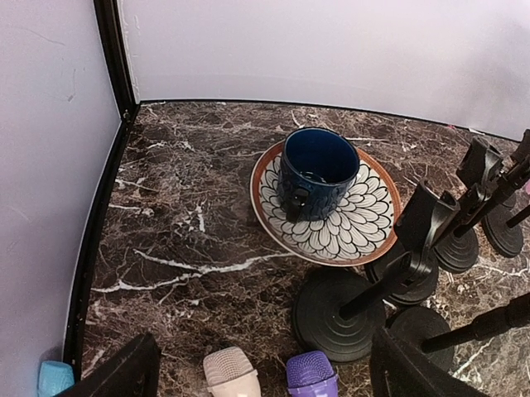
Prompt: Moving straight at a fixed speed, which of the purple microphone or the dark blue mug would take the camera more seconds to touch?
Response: the dark blue mug

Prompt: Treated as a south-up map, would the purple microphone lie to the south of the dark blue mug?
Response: no

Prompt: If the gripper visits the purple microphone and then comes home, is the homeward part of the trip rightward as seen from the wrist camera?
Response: no

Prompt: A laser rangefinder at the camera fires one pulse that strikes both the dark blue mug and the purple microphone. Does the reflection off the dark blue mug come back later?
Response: yes

